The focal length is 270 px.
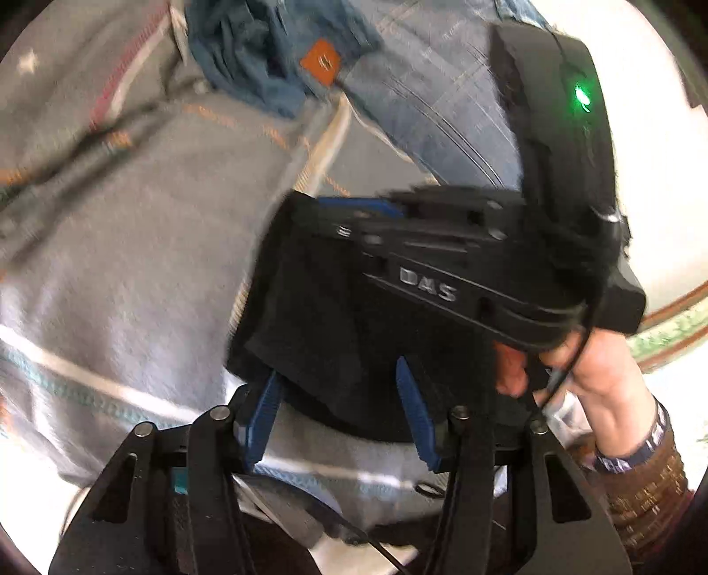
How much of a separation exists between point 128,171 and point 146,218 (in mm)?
36

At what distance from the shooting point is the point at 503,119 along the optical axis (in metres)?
0.360

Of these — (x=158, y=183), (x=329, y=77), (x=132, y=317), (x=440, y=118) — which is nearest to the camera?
(x=132, y=317)

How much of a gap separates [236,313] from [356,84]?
1.286 ft

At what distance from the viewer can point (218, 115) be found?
6.65 inches

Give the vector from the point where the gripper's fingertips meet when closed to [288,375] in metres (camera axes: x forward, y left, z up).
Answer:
(-0.001, 0.026, -0.008)

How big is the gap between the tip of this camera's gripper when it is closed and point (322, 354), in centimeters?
1.6

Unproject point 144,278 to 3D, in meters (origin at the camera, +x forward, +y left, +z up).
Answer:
(0.108, 0.096, 0.005)

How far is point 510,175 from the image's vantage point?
43.7 cm

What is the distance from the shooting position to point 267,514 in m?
0.104

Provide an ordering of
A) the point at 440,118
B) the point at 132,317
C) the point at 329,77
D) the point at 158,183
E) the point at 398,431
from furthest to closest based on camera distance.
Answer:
the point at 440,118
the point at 329,77
the point at 398,431
the point at 158,183
the point at 132,317

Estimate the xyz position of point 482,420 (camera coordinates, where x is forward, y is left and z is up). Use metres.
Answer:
(0.070, -0.044, -0.041)

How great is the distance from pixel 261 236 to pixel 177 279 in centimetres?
5.7

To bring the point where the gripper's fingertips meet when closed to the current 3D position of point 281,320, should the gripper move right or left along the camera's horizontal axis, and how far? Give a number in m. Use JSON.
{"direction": "left", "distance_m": 0.031}

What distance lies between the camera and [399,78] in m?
0.323

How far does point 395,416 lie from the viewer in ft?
0.523

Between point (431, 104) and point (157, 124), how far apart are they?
0.402 meters

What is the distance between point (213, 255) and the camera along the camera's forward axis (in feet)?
0.445

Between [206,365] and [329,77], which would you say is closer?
[206,365]

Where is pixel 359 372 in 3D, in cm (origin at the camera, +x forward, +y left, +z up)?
(15.3, -1.1, -4.8)

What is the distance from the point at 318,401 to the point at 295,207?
0.116 meters

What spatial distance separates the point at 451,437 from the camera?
0.226ft

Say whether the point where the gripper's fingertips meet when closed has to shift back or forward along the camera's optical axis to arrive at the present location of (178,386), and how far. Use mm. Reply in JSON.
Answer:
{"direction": "back", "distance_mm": 27}

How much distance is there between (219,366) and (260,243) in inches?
2.90

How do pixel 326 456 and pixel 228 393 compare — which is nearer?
pixel 228 393

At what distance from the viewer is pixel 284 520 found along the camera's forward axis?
0.107 metres

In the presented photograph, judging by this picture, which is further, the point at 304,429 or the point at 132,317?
the point at 304,429
